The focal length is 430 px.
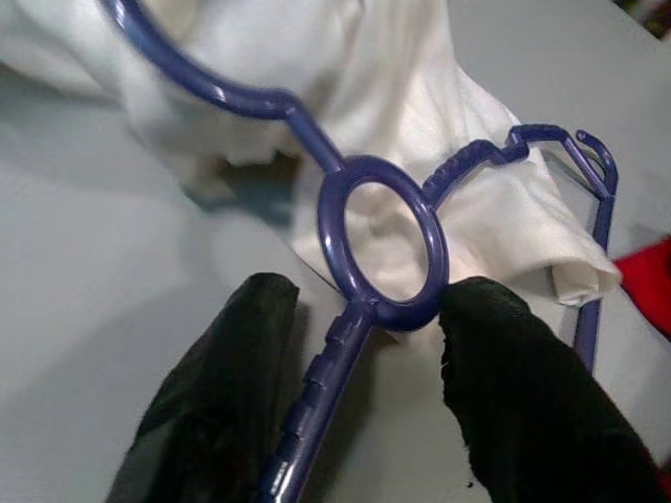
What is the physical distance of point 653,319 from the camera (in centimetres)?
17.3

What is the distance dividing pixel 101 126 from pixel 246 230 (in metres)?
0.05

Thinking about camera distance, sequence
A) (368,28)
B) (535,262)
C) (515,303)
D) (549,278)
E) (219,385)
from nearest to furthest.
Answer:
(219,385), (515,303), (368,28), (535,262), (549,278)

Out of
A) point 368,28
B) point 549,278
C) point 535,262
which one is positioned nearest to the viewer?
point 368,28

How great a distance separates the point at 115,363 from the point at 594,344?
0.15 metres

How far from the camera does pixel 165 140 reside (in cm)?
9.8

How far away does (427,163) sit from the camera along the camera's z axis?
14.1 cm

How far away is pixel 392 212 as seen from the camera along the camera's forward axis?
4.97 inches

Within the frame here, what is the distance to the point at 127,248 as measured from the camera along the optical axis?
0.11 metres

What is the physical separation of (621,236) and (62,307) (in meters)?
0.23

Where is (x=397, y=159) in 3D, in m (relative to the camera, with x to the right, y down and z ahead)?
(0.021, -0.028, 0.138)

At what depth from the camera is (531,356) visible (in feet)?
0.22

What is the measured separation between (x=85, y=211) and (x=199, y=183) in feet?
0.10

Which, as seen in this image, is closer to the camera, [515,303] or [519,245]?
[515,303]

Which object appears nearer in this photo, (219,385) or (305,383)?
(219,385)

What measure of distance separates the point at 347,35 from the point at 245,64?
0.088 ft

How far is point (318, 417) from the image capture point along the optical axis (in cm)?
7.8

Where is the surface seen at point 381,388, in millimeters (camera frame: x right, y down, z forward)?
(12, 37, 109)

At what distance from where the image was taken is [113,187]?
117 mm

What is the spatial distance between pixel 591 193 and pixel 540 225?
0.347 ft

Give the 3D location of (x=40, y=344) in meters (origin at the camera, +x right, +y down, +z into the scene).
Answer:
(-0.063, 0.021, 0.091)

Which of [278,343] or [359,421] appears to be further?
[359,421]

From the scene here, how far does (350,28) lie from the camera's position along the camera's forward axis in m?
0.10
